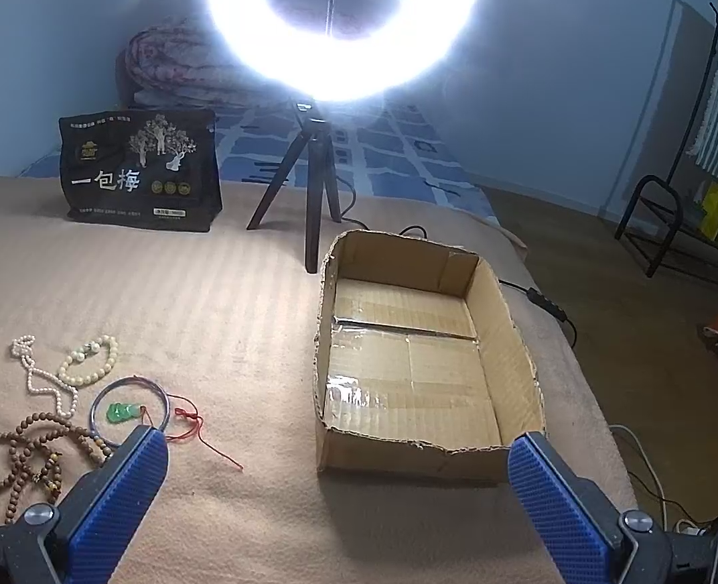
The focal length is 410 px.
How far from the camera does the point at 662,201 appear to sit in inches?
66.48

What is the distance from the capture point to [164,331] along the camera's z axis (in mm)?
368

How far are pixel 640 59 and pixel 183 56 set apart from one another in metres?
1.977

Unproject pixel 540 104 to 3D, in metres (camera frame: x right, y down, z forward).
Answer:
(0.843, -0.860, 1.625)

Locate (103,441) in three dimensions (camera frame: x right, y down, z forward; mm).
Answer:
(-197, 115, 260)

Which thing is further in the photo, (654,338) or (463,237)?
(654,338)

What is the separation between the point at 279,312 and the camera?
0.420 meters

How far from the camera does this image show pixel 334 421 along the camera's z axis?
0.318m

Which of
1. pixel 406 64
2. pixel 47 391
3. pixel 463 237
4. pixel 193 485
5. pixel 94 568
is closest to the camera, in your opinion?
pixel 94 568

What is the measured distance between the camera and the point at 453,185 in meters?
0.853

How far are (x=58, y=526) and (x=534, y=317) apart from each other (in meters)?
0.537

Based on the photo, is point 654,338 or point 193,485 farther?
point 654,338

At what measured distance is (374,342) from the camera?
1.310 feet

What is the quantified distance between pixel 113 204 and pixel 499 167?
174.0cm

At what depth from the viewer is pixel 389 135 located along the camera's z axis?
3.639ft

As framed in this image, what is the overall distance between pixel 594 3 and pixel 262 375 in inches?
79.84

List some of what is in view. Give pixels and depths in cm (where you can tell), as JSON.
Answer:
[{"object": "clothes rack", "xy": [680, 190]}, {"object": "long brown bead necklace", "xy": [22, 459]}, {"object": "pale bead bracelet", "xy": [89, 359]}, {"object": "empty cardboard box", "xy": [417, 352], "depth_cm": 40.0}, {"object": "white pearl strand", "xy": [40, 372]}, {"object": "tripod", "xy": [314, 178], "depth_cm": 47.2}]

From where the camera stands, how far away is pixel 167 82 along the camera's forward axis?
101.9cm
